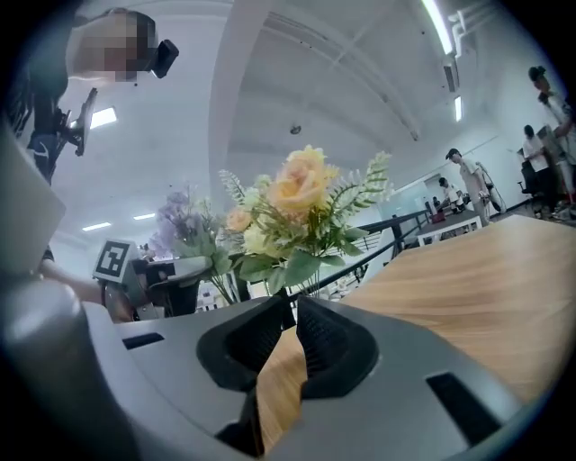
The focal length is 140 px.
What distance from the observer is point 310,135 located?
2.869 m

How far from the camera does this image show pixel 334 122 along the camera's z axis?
2541 millimetres

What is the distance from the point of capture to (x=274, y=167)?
3.811 meters

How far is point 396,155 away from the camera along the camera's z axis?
12.301 feet

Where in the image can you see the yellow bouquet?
(297, 203)

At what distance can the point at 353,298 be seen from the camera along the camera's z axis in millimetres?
424

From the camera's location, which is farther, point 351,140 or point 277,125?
point 351,140

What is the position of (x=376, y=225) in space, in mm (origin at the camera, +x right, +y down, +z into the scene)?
(755, -33, 1046)

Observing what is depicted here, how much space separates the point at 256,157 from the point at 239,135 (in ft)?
2.696

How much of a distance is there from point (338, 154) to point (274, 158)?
198.8cm

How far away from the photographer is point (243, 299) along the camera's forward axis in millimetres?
493

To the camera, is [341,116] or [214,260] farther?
[341,116]

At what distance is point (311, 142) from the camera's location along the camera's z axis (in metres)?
3.127

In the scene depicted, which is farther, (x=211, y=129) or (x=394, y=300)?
(x=211, y=129)

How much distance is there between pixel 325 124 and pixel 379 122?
1541 mm

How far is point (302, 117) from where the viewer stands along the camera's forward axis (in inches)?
91.88

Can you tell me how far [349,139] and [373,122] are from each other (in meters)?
0.779

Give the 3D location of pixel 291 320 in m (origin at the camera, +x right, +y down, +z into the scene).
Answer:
(0.011, 0.392, 0.524)
